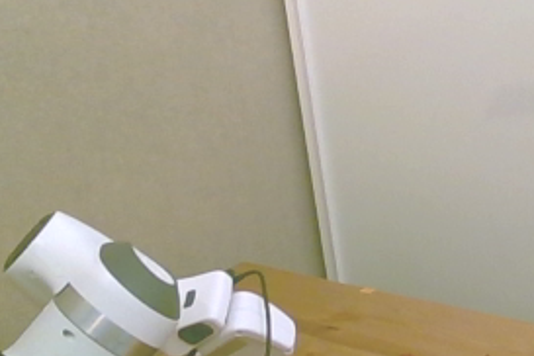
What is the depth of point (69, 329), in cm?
59.9
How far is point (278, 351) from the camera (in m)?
0.749
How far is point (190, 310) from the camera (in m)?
0.722
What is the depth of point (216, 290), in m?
0.728
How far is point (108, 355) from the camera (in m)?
0.600
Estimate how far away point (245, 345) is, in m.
0.746
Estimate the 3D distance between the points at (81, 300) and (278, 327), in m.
0.202
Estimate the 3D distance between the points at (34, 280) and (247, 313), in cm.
19.0
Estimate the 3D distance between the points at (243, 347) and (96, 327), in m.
0.182
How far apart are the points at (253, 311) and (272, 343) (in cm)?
3.7
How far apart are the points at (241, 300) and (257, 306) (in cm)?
1.6
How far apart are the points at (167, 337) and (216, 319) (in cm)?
7.7
